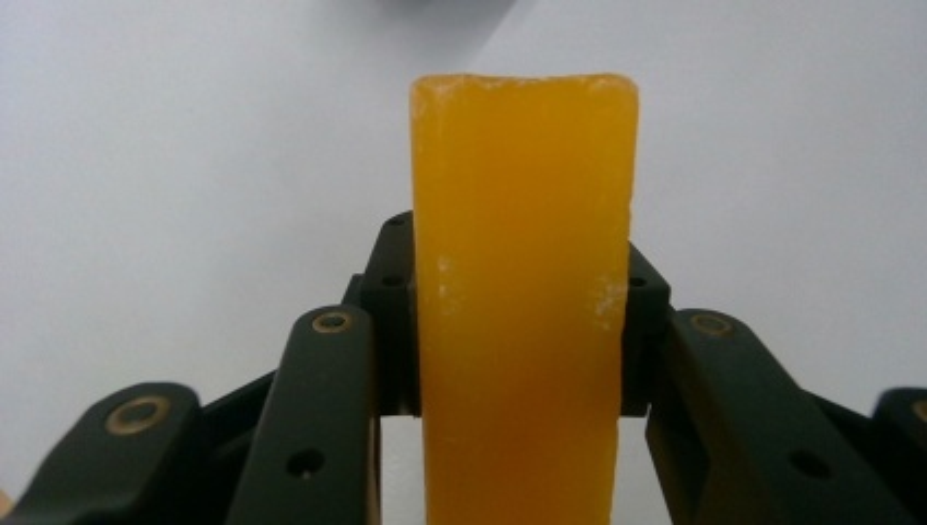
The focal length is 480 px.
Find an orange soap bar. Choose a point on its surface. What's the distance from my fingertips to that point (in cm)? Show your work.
Where the fingertips would meet: at (484, 242), depth ≈ 10.8 cm
Orange soap bar: at (523, 141), depth ≈ 6.9 cm
Forward = object depth - fingertip depth = 6.9 - 10.8 = -3.9 cm
Right of the fingertips ≈ 0.4 cm
Down from the fingertips ≈ -1.3 cm
Distance = sqrt(forward^2 + right^2 + down^2) = sqrt((-3.9)^2 + 0.4^2 + (-1.3)^2) = 4.1 cm
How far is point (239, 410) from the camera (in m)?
0.071
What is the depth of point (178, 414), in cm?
5.9
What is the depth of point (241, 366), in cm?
21.5
